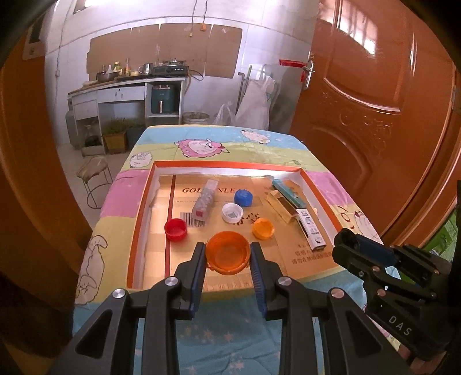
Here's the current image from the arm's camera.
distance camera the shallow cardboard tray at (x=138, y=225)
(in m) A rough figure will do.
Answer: The camera is 0.20 m from the shallow cardboard tray at (x=138, y=225).
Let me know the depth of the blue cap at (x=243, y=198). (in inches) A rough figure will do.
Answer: It's 11 in away.
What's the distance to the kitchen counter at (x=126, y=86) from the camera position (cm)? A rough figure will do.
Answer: Around 110 cm.
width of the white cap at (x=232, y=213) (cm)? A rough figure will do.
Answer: Close to 3 cm.
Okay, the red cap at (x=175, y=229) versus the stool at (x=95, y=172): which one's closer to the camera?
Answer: The red cap, by the look of it.
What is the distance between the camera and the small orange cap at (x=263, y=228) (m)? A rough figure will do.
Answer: Somewhere near 0.24 m.
